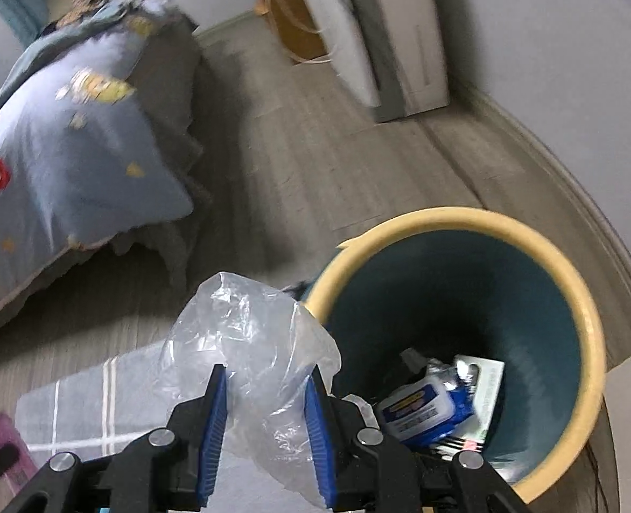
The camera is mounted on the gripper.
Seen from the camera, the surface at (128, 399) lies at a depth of thirty-one centimetres.
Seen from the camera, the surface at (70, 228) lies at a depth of forty-nine centimetres.
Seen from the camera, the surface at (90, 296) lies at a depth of seventy-nine centimetres.
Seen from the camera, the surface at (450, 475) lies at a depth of six centimetres.
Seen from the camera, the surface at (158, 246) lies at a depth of sixty-three centimetres.
